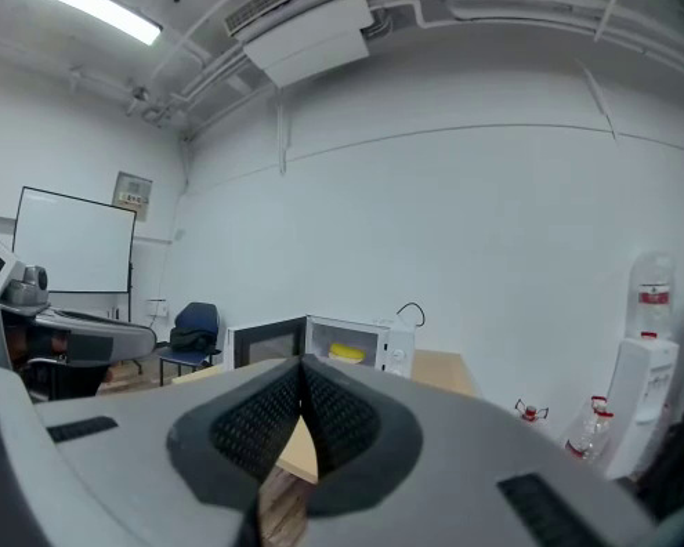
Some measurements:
Depth reading at point (207, 158)? Answer in a sentence.
Answer:
I'd estimate 1.91 meters.
Report the depth value at the corn at (347, 350). Answer in a sentence.
Answer:
Its depth is about 0.85 meters.
Find how much deeper point (228, 257) is than point (270, 325) in this image. Answer in a sentence.
Answer:
It's 1.07 meters deeper.
